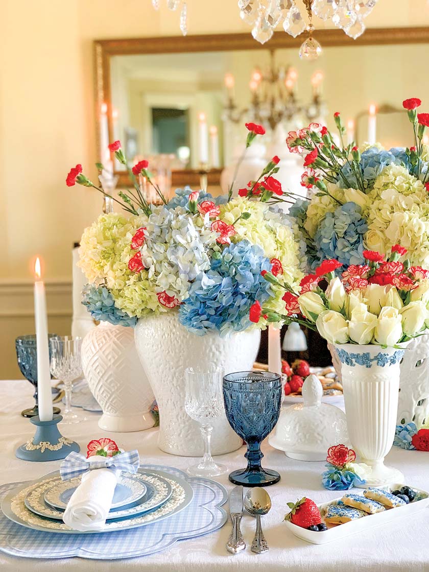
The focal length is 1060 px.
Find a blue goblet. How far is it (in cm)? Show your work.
Pixel: (253, 419)
Edge pixels: (252, 371), (255, 485)
Size in pixels = √((255 − 252)² + (485 − 371)²) = 114 px
Physical size ≈ 16.8 cm
Distance from the camera = focal length × physical size / size in pixels = 1060 × 16.8 / 114 = 156.2 cm
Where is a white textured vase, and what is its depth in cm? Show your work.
Pixel: (372, 405)
Edge pixels: (366, 346), (380, 485)
Size in pixels = √((380 − 366)² + (485 − 346)²) = 140 px
Physical size ≈ 20.4 cm
Distance from the camera = focal length × physical size / size in pixels = 1060 × 20.4 / 140 = 154.5 cm
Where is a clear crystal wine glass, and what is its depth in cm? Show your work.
Pixel: (205, 411)
Edge pixels: (201, 368), (208, 476)
Size in pixels = √((208 − 201)² + (476 − 368)²) = 108 px
Physical size ≈ 16.4 cm
Distance from the camera = focal length × physical size / size in pixels = 1060 × 16.4 / 108 = 161.0 cm
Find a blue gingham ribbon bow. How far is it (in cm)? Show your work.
Pixel: (98, 462)
Edge pixels: (60, 467), (139, 460)
Size in pixels = √((139 − 60)² + (467 − 460)²) = 79 px
Physical size ≈ 11.4 cm
Distance from the camera = focal length × physical size / size in pixels = 1060 × 11.4 / 79 = 153.0 cm
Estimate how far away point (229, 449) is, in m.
1.741
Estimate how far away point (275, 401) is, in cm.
155.8
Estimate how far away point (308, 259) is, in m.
1.858
